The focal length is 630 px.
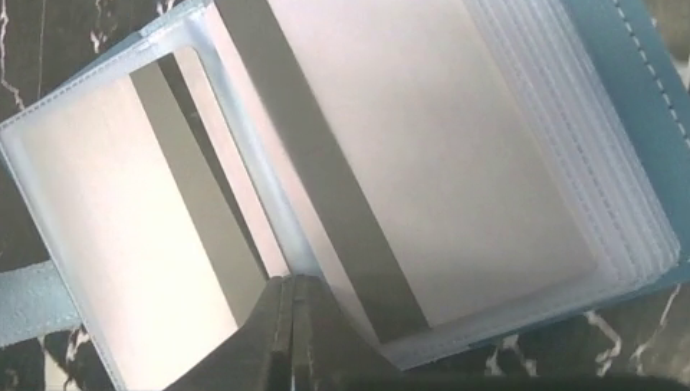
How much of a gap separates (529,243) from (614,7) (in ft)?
0.153

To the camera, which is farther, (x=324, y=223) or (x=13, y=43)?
(x=13, y=43)

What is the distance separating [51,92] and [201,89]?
0.062 meters

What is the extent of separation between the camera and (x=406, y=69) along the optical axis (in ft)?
0.387

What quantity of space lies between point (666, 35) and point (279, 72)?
7.6 cm

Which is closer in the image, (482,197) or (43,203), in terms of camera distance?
(482,197)

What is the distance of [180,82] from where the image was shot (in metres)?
0.151

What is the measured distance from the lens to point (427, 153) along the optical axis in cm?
11.8

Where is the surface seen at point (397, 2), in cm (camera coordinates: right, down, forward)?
(1.0, -3.6, 11.8)

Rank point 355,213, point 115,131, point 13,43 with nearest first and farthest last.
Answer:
1. point 355,213
2. point 115,131
3. point 13,43

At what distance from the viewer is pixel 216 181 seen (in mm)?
152

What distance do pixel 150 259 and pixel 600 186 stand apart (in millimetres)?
112

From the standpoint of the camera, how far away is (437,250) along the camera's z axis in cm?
11.9

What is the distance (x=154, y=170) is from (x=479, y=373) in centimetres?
9.4

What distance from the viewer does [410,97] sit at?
0.118 meters

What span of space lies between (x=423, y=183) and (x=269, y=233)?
0.044 m

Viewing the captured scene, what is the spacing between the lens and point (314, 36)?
128 millimetres

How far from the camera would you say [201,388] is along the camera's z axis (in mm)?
78

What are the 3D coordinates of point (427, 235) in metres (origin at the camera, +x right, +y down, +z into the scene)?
(0.015, 0.008, 0.120)

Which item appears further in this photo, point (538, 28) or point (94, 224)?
point (94, 224)

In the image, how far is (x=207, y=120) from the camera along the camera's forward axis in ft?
0.491

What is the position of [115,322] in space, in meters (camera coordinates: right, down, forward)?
(-0.065, 0.036, 0.171)

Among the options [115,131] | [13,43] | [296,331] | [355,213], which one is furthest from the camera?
[13,43]
